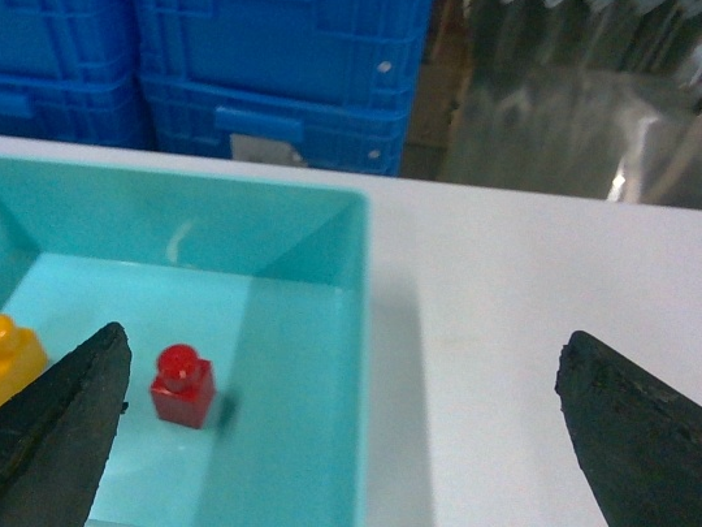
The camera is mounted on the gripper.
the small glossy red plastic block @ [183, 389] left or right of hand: Left
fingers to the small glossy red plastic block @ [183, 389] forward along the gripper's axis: 150 millimetres
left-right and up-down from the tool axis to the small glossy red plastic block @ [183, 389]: Left: 78 millimetres, down: 176 millimetres
